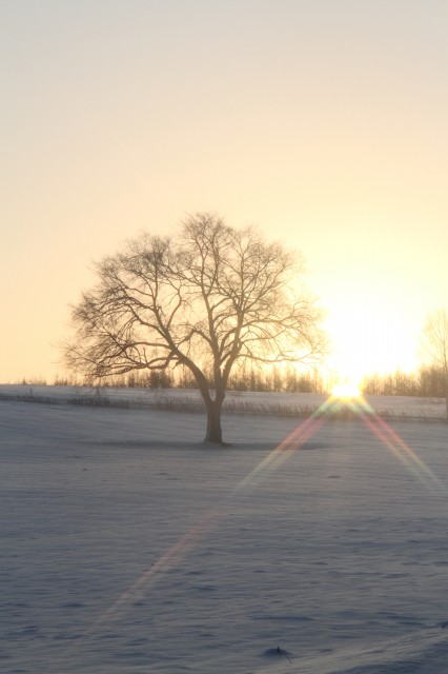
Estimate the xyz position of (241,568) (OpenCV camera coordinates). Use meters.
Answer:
(0.19, 2.57, 11.05)

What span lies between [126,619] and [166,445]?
113 ft

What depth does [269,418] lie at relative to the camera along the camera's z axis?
212 feet

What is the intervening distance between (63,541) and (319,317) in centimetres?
3180

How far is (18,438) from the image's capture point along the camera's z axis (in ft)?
134

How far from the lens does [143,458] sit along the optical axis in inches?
1303

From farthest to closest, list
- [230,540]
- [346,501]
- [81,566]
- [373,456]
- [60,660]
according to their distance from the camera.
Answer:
[373,456]
[346,501]
[230,540]
[81,566]
[60,660]

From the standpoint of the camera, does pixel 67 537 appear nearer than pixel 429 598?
No

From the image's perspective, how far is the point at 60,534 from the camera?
13.6 m

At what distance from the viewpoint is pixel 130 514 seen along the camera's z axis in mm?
16156

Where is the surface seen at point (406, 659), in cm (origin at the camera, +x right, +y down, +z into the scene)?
(127, 225, 691)

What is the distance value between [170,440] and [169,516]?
31.2 meters

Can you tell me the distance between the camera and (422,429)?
189 ft

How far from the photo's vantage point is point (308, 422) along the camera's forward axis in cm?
6297

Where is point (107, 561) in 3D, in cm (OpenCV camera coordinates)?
(-134, 259, 1144)

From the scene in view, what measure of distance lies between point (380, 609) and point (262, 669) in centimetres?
228

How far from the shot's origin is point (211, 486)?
22.4 meters

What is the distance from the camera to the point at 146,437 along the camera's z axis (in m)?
48.9

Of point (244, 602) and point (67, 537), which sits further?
point (67, 537)

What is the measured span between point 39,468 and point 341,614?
19381mm

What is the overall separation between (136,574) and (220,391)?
32.6 meters

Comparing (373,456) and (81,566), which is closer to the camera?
(81,566)

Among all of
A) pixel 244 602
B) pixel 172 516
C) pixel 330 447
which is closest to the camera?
pixel 244 602
